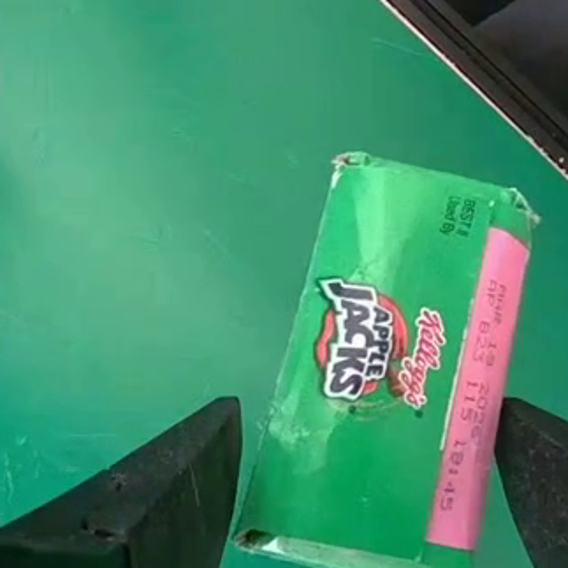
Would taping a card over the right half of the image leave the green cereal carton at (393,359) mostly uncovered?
no
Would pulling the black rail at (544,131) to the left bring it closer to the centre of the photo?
yes
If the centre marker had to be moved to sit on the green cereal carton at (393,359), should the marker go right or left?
right
